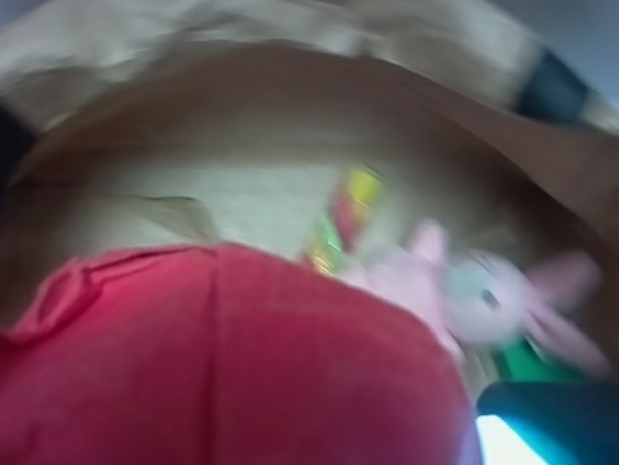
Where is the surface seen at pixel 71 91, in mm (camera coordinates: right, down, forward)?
(-57, -34, 111)

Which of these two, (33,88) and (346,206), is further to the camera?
(346,206)

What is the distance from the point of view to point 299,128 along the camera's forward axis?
0.634 feet

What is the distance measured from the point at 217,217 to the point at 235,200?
1.1cm

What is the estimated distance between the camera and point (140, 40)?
0.365 feet

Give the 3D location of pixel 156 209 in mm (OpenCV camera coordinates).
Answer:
(-64, -10, 195)

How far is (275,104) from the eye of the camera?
0.186 m

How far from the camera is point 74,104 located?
11.5 cm

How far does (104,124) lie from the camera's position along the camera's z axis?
0.178m

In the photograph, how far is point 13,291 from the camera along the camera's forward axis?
18.5 centimetres

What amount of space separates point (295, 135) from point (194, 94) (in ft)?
0.140

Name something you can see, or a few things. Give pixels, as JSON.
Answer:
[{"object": "pink plush bunny", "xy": [492, 291]}, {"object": "red paper", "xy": [210, 400]}]

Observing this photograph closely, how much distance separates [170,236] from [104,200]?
0.102 ft

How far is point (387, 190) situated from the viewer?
0.202 metres

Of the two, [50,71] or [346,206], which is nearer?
[50,71]

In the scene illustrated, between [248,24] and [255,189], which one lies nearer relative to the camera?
[248,24]

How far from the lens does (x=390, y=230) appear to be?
0.651ft
